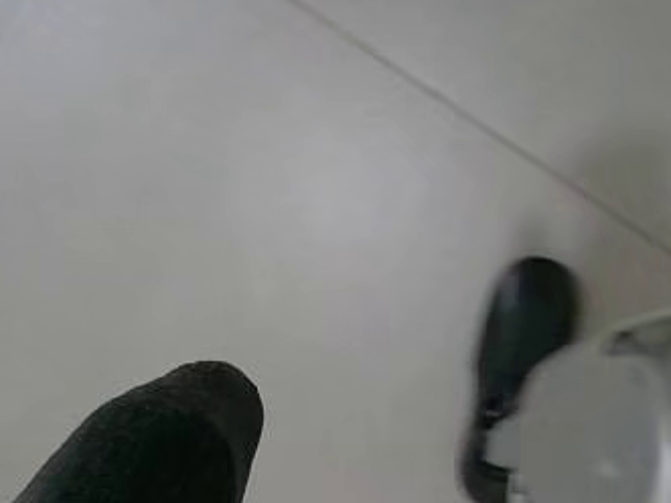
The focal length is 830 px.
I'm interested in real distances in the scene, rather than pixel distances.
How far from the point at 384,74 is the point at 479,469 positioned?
0.982ft

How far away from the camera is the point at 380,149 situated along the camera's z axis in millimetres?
603

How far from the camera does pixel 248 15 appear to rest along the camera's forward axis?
60.7 centimetres

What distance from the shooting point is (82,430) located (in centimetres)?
8.3

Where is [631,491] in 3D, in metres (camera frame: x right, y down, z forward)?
(0.094, 0.077, 0.250)

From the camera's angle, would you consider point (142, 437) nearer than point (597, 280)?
Yes

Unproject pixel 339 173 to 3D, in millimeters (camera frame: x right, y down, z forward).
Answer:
(4, -57, 611)

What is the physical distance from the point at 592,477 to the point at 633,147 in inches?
14.18

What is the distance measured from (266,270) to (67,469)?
1.815ft

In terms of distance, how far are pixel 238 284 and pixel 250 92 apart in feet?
0.46

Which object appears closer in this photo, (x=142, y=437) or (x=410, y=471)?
(x=142, y=437)

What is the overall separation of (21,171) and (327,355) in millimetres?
263

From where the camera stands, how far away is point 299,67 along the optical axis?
607 millimetres

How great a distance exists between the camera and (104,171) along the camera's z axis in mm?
638

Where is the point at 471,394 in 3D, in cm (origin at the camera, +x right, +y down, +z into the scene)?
(10.2, 10.8, 61.4)

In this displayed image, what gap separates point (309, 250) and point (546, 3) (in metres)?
0.25

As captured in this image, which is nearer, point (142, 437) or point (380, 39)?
point (142, 437)

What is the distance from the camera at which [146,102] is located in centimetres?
62.6

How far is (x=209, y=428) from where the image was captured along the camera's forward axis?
8.6 centimetres

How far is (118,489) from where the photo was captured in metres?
0.07

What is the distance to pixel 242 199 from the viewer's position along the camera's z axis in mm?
625
